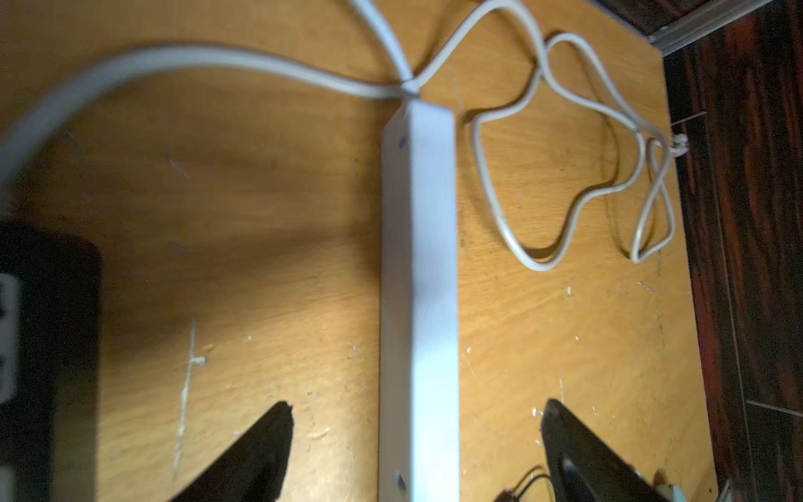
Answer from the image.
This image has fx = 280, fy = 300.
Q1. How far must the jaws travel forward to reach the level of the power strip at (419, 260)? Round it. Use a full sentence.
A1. Ignoring sideways offset, the power strip at (419, 260) is ahead of the fingertips along the tool axis by 6 cm.

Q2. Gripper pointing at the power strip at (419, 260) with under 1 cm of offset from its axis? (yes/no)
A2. no

